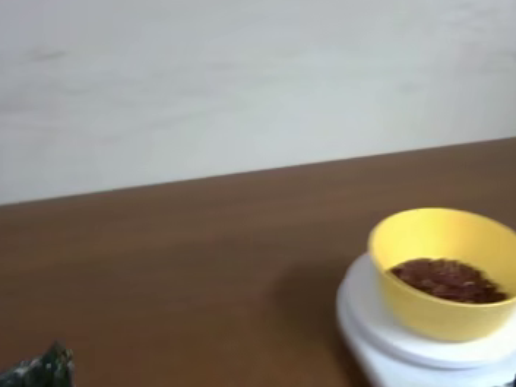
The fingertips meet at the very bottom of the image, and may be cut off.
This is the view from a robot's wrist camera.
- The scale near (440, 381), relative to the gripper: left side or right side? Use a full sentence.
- The side of the gripper that the scale near (440, 381) is on is the right.
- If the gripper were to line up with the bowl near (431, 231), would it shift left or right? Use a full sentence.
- With respect to the fingers, the bowl near (431, 231) is located on the right.
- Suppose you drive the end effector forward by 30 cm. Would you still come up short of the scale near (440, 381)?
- no
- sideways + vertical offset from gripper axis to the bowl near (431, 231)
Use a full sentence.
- The alignment correction needed for the bowl near (431, 231) in the tool frame is 11.0 cm to the right and 11.5 cm down.
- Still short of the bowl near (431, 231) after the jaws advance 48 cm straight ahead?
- no
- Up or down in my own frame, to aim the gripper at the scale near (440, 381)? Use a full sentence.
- In the gripper's frame, pointing straight at the scale near (440, 381) requires the gripper to move down.
